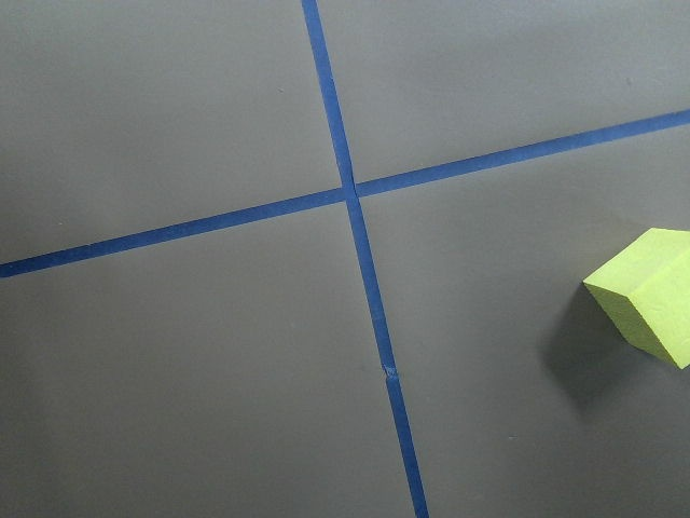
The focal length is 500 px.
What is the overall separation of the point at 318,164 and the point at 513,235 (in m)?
0.148

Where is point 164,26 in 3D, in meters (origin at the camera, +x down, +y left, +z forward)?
(-0.159, 0.122, 0.338)

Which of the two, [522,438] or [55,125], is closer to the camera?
[55,125]

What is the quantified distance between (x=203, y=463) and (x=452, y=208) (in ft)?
0.860

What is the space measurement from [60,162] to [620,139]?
39.2cm

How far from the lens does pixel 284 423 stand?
371mm

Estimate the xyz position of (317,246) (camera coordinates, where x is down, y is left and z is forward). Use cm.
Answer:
(-1.0, 2.0, 35.7)

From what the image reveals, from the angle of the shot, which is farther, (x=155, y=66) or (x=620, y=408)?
(x=620, y=408)

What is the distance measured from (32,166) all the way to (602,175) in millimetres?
400

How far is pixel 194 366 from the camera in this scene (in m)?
0.365

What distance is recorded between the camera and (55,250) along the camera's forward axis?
1.161 ft

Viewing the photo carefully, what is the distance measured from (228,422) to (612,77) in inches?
14.53

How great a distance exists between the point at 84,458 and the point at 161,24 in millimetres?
316

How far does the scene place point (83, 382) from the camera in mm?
365

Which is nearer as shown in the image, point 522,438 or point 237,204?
point 237,204

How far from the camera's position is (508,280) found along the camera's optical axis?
363 mm

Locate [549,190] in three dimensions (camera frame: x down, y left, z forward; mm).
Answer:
(-50, -145, 356)

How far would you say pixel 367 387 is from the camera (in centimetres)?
36.9

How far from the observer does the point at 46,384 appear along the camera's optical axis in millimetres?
364

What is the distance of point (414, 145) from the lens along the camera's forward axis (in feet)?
1.152

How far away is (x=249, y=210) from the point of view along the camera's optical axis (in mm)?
354
